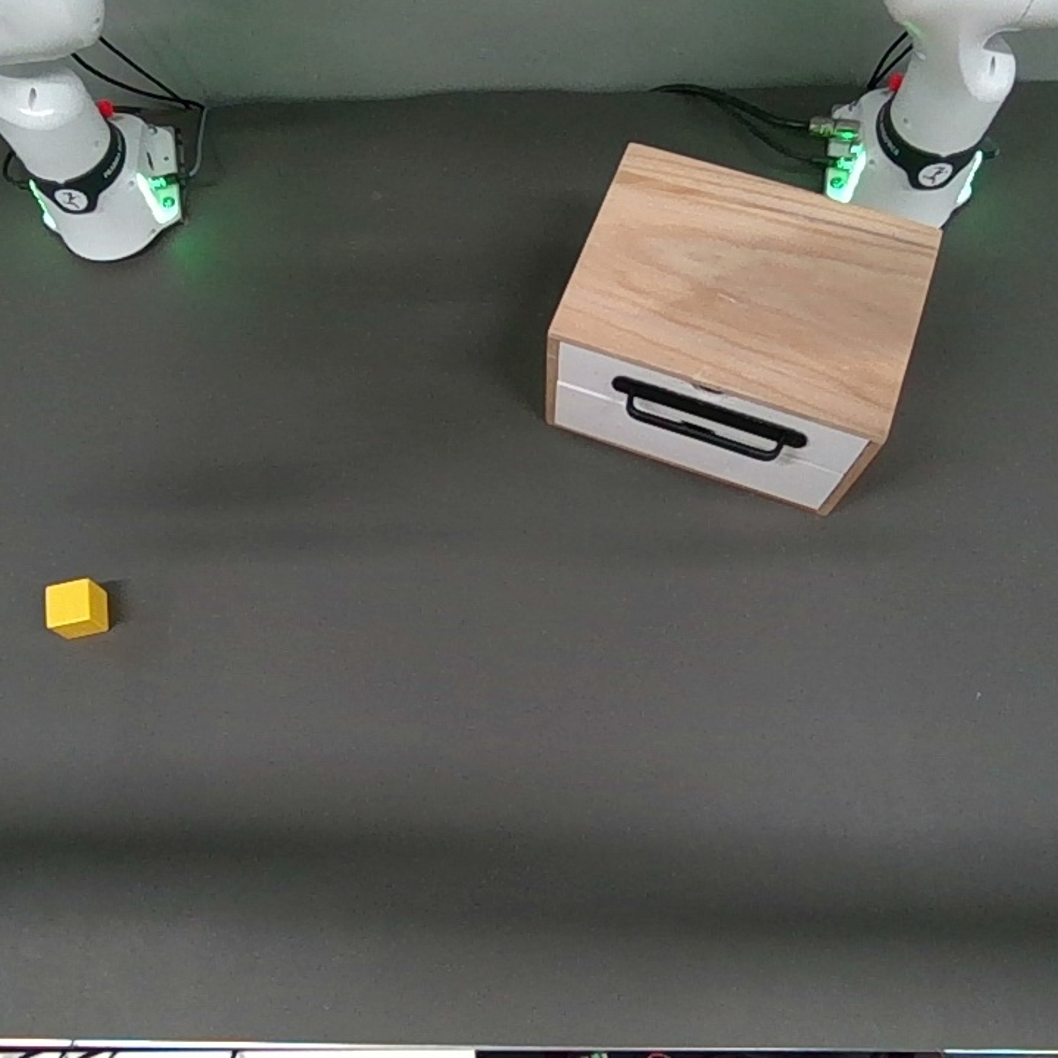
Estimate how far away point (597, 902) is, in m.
0.97
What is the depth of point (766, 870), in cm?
97.1
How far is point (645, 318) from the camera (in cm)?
96.0
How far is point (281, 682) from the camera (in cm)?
106.3
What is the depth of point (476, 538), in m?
1.11
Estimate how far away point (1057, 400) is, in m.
1.14
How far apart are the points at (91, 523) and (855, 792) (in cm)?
90.8
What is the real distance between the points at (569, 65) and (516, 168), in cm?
17.0
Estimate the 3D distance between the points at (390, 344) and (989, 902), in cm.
90.0
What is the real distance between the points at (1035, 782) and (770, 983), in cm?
34.6
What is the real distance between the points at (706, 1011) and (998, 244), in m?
0.98
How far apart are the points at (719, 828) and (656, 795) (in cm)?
7.1
